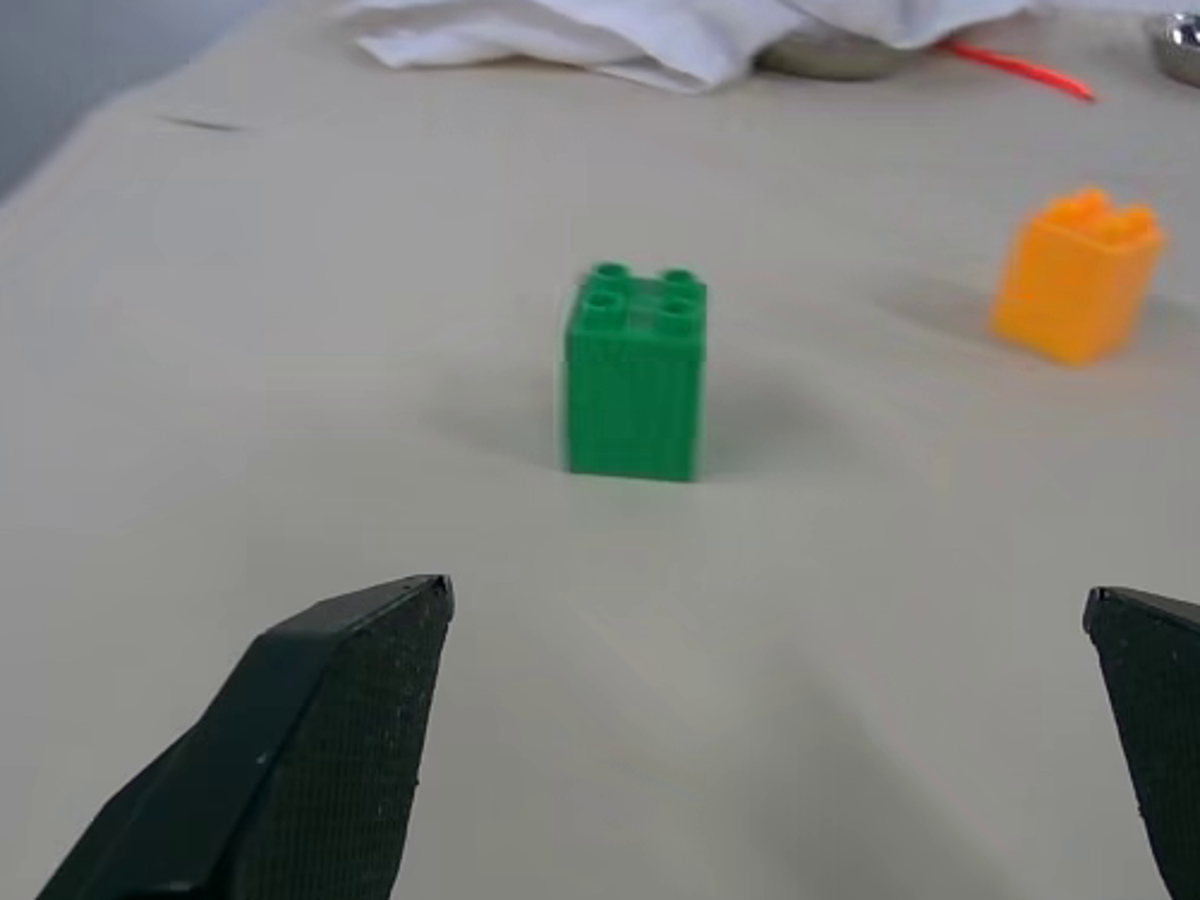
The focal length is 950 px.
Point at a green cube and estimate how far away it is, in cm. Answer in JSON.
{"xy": [638, 372], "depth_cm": 20.4}
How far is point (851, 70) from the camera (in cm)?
51.5
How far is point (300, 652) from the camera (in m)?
0.073
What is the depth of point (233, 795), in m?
0.060
